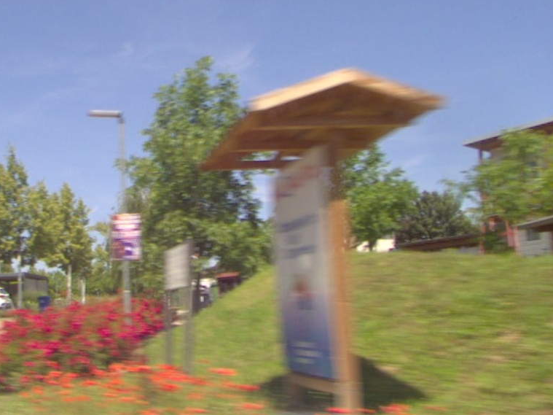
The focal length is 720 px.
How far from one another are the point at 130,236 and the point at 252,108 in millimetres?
9090

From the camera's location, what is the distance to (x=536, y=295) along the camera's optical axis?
23.5 ft

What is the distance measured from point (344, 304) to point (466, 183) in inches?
471

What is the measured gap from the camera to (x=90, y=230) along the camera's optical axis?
44.3m

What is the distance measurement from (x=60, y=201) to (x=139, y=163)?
74.6 ft

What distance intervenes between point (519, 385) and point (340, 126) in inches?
95.2

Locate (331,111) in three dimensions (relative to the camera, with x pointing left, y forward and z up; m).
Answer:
(-0.41, 6.13, 0.74)

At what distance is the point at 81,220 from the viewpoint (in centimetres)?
4453

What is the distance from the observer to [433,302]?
8.09m

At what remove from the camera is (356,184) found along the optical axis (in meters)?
35.5

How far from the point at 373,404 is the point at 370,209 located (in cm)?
2375

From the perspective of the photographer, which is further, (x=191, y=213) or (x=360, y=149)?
(x=191, y=213)

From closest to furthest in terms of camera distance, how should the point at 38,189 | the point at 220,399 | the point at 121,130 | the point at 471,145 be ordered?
the point at 220,399 → the point at 121,130 → the point at 38,189 → the point at 471,145

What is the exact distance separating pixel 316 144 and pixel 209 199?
47.0 feet

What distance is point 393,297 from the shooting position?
344 inches

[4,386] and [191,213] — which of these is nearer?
[4,386]

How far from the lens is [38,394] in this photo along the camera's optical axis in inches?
268

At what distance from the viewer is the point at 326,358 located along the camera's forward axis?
565 cm

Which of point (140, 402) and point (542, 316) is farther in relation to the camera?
point (542, 316)

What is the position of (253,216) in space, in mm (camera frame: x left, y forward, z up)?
(746, 22447, -260)

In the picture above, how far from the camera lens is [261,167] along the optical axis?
690 cm

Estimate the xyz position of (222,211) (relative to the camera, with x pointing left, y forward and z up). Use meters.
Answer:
(1.53, 20.16, -0.09)

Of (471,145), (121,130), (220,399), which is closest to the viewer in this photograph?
(220,399)
